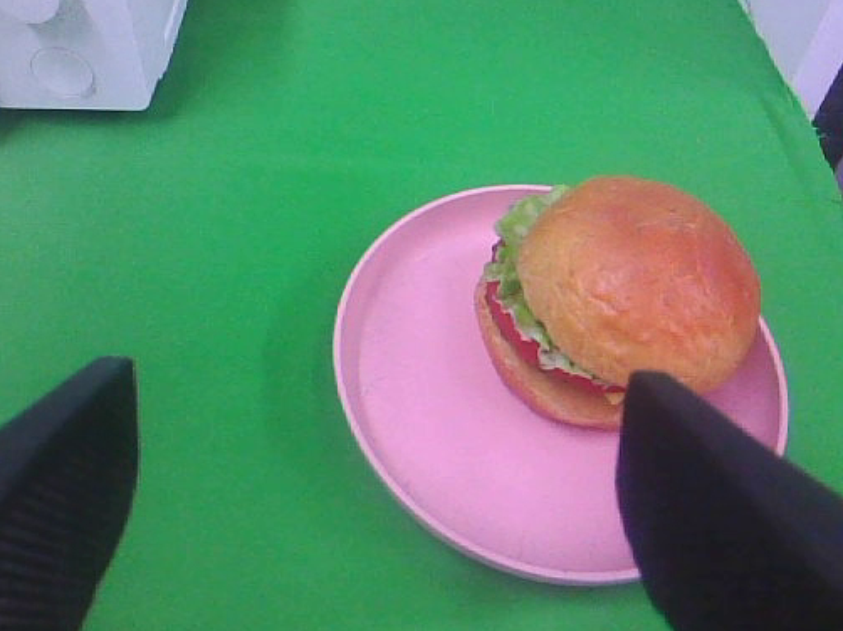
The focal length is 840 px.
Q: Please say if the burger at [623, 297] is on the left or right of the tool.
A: right
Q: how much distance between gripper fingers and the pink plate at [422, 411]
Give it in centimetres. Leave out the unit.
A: 27.0
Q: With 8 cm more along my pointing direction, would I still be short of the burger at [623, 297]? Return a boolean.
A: True
